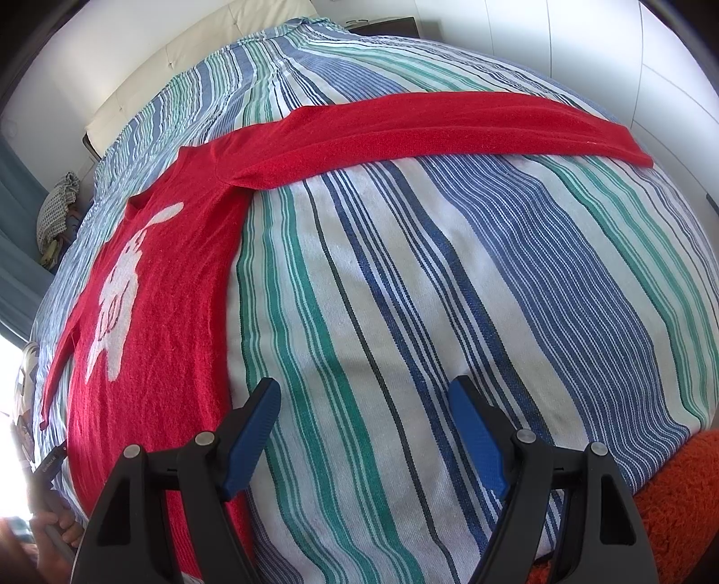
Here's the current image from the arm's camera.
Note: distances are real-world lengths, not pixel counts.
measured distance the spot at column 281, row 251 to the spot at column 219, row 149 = 0.23 m
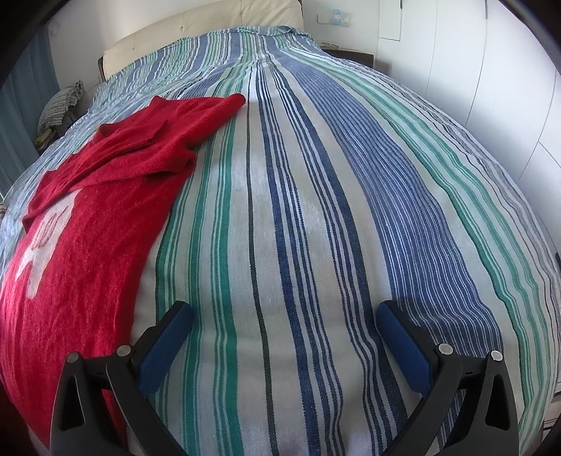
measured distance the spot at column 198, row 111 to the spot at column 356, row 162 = 0.20 m
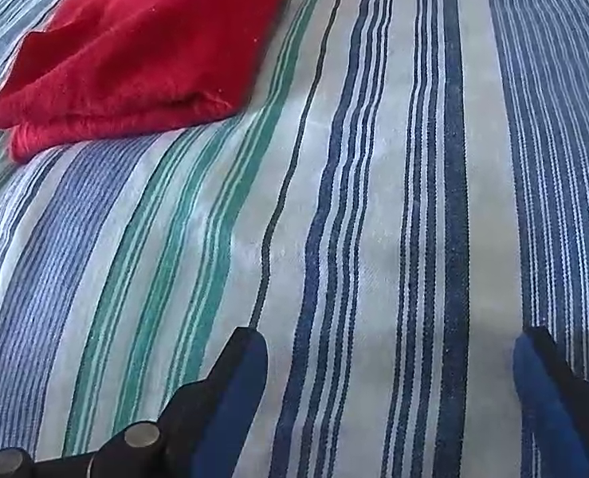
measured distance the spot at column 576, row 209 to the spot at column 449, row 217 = 0.04 m
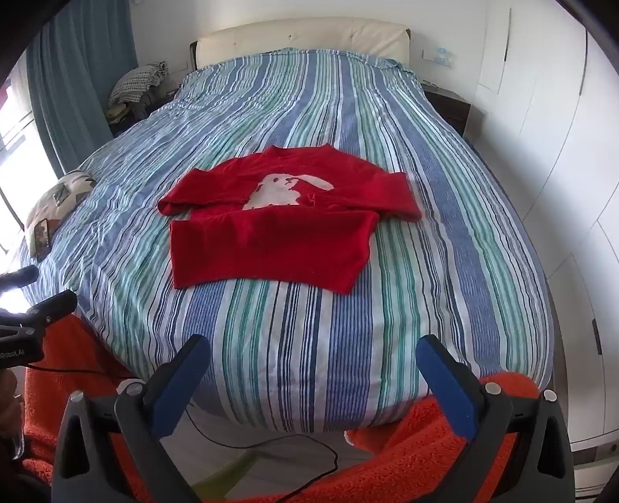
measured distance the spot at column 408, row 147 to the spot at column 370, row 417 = 0.61 m
